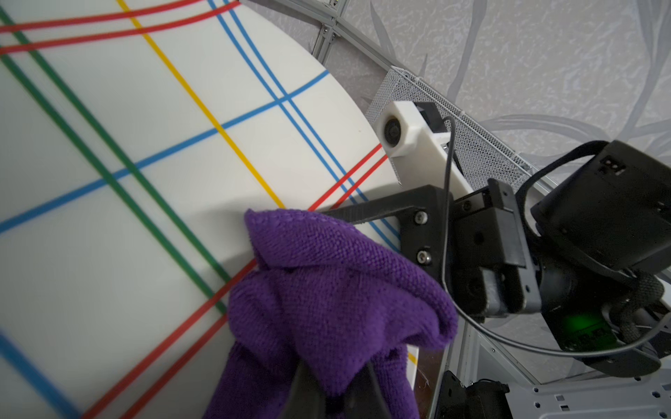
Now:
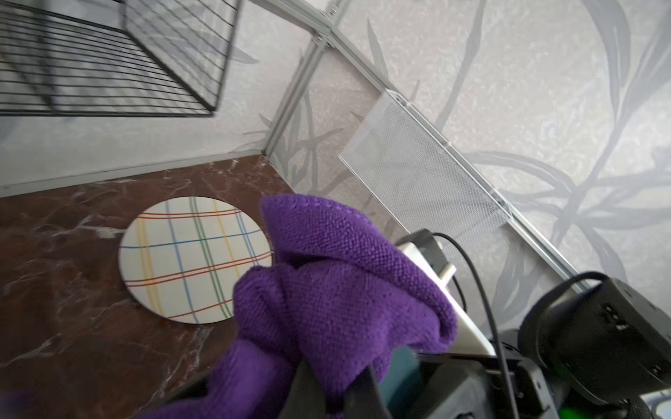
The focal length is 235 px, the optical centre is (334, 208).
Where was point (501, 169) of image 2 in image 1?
[522, 132]
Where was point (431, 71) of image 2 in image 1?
[438, 43]
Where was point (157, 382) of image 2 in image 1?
hidden
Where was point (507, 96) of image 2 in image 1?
[522, 54]
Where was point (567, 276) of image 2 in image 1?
hidden
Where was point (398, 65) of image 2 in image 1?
[405, 42]
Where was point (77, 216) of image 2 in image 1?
hidden
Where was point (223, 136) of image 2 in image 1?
hidden
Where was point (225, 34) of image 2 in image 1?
hidden
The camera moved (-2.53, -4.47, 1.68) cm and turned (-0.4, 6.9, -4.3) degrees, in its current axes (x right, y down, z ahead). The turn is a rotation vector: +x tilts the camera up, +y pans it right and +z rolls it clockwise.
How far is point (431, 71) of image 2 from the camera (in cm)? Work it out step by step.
Same point in image 1: (438, 43)
Lens distortion: small, but non-square pixels can throw off triangulation
Depth by eye ~ 54.0 cm
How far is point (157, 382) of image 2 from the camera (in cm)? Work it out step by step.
Same point in image 1: hidden, so can't triangulate
Depth by eye ~ 31.4 cm
